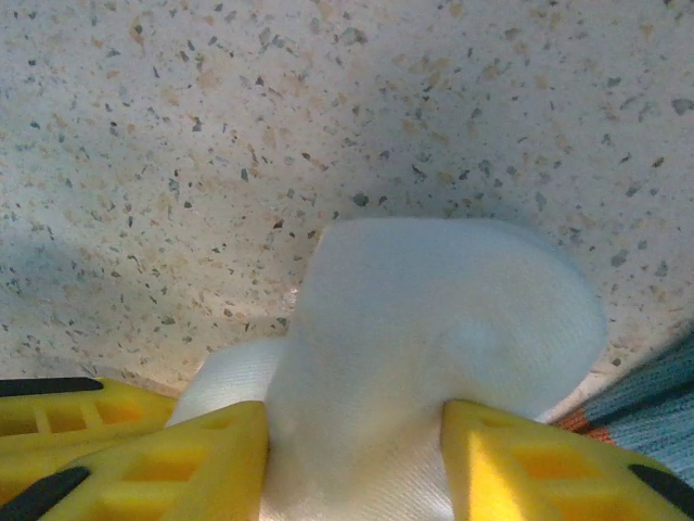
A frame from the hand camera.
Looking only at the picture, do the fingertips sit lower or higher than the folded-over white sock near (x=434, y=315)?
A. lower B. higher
A
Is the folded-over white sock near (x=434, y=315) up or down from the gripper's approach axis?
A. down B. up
B
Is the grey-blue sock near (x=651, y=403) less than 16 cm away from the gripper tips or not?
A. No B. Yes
B
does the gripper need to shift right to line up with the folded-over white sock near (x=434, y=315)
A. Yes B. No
A
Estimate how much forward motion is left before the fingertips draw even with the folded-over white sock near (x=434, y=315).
0.8 cm
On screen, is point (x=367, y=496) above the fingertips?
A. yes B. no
B
